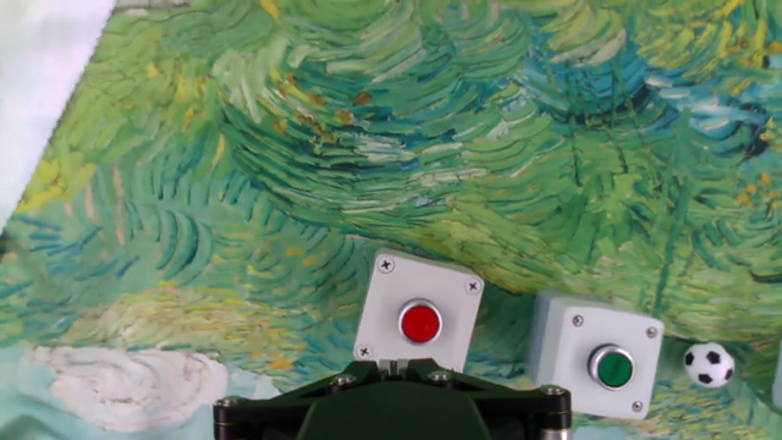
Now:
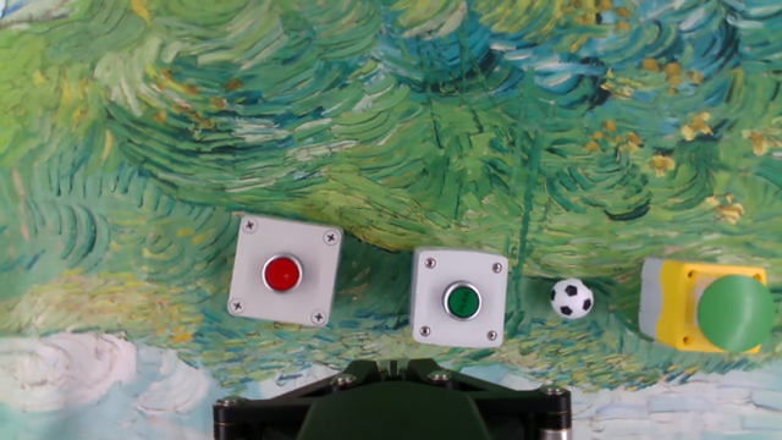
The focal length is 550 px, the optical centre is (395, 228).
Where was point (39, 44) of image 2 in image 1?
[156, 33]
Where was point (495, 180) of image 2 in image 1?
[636, 226]
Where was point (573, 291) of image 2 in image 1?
[716, 359]
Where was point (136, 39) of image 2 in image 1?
[261, 38]
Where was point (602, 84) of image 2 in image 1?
[761, 134]
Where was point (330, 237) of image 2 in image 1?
[472, 286]
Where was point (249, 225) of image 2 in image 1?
[385, 264]
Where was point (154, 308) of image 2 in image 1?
[253, 330]
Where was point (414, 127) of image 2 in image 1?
[552, 161]
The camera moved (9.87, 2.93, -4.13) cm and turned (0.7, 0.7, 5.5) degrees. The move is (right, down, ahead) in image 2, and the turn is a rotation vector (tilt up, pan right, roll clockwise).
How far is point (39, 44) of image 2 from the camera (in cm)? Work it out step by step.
In image 1: (156, 33)
Lens distortion: small
Corrected for the turn = (156, 33) rotated by (-0.7, -0.7, -5.5) degrees = (132, 64)
Parallax in x = 132 - 39 = 93 px
Pixels from centre = 132 - 395 = -263 px
Depth = (focal length * move right - pixels from centre * move ahead) / parallax = (550 * 9.87 - (-263) * (-4.13)) / 93 = (5428.5 - 1086.19) / 93 = 4342.31 / 93 = 46.7 cm
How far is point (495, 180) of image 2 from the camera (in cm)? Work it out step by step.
In image 1: (636, 226)
Lens distortion: small
Corrected for the turn = (636, 226) rotated by (-0.7, -0.7, -5.5) degrees = (627, 210)
Parallax in x = 627 - 495 = 132 px
Pixels from centre = 627 - 395 = 232 px
Depth = (focal length * move right - pixels from centre * move ahead) / parallax = (550 * 9.87 - 232 * (-4.13)) / 132 = (5428.5 - (-958.16)) / 132 = 6386.66 / 132 = 48.4 cm
